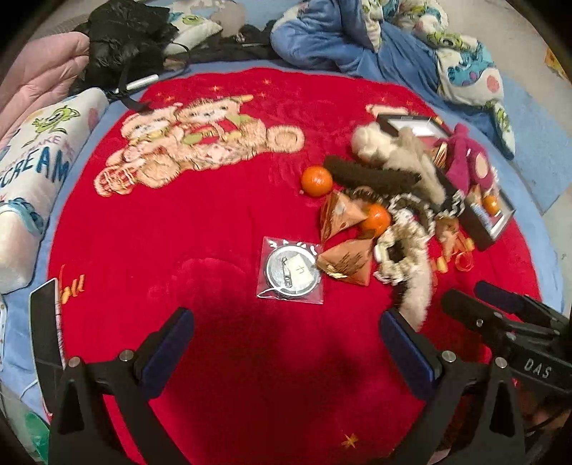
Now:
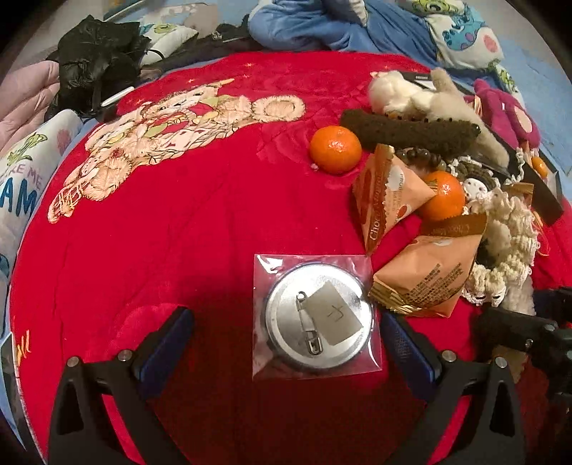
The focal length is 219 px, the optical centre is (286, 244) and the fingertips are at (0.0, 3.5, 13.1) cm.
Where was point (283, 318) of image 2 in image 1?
[275, 268]
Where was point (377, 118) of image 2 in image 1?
[348, 163]
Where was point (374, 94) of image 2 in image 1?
[354, 140]
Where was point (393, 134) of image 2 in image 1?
[354, 176]
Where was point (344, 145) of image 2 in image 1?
[321, 180]
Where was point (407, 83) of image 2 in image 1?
[380, 134]
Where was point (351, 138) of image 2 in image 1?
[327, 176]
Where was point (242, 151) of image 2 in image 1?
[258, 173]
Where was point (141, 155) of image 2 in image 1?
[186, 160]
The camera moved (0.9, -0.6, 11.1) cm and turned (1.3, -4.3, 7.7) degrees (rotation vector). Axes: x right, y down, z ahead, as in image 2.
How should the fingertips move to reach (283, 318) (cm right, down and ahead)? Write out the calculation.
In image 1: (275, 268)
Lens distortion: small
Without the rotation = (275, 268) rotated by (-1.3, 4.3, -7.7) degrees = (295, 273)
Shift in y = 273 - 318 = -45 px
Pixels from centre = 273 - 244 = 29 px
Depth = (focal length * move down - pixels from centre * move ahead) / shift = (219 * (-0.6) - 29 * 11.1) / (-45) = (-131.4 - 321.9) / (-45) = -453.3 / (-45) = 10.1 cm
Right of the camera = (x - centre x) * depth / focal length = (283 - 286) * 10.1 / 219 = -0.1 cm
Down from the camera = (y - centre y) * depth / focal length = (318 - 244) * 10.1 / 219 = 3.4 cm
Offset = (right, down, depth) - fingertips = (-0.1, 3.4, 10.1) - (0.0, 3.5, 13.1) = (-0.1, -0.1, -3.0) cm
Between the fingers? maybe
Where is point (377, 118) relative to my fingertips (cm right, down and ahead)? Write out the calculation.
In image 1: (348, 163)
Lens distortion: too large to triangulate
Estimated depth: about 14.6 cm
Right of the camera: about 7.4 cm
Down from the camera: about -10.3 cm
Offset = (right, down, depth) - fingertips = (7.4, -10.3, 14.6) - (0.0, 3.5, 13.1) = (7.4, -13.8, 1.5) cm
Between the fingers? no
